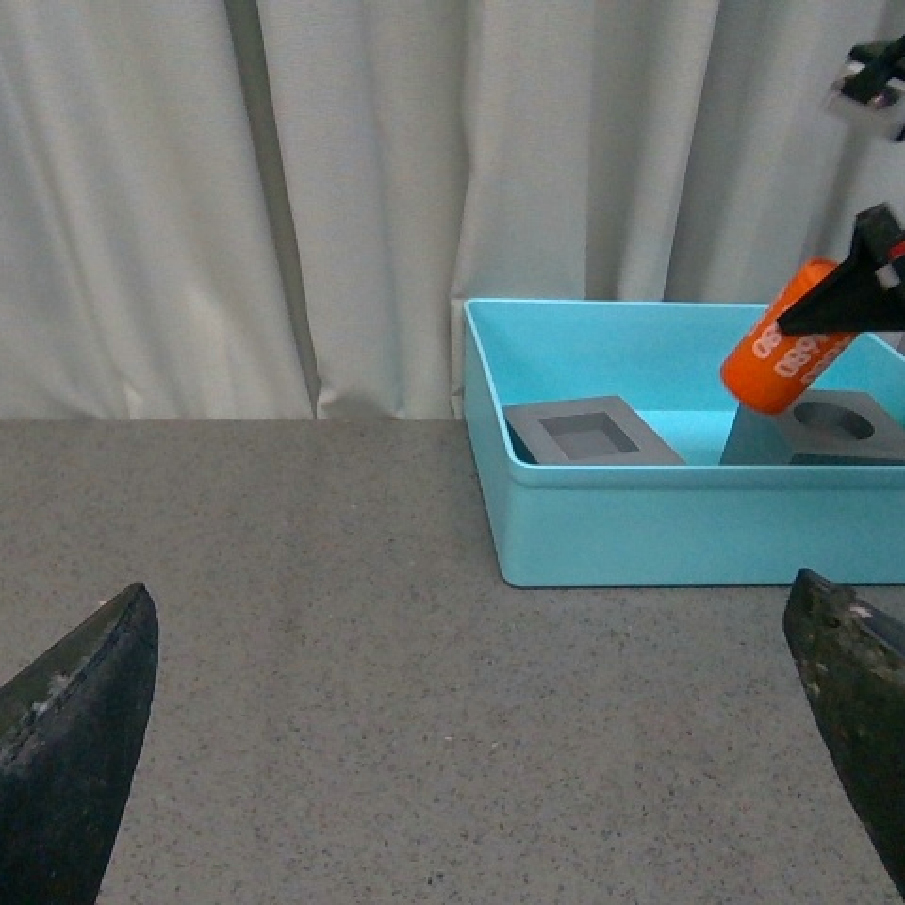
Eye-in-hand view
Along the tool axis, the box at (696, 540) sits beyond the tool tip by 11.6 inches.
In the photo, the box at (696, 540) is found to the right of the gripper.
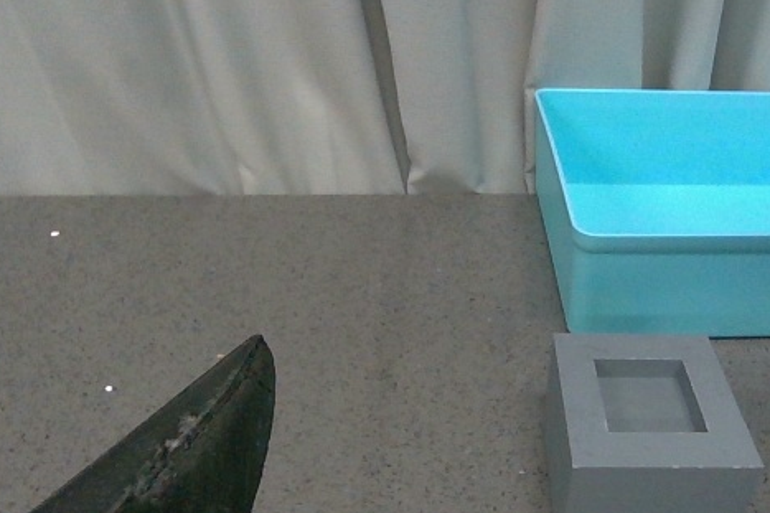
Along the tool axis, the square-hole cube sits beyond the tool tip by 5.1 inches.
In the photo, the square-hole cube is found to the right of the gripper.
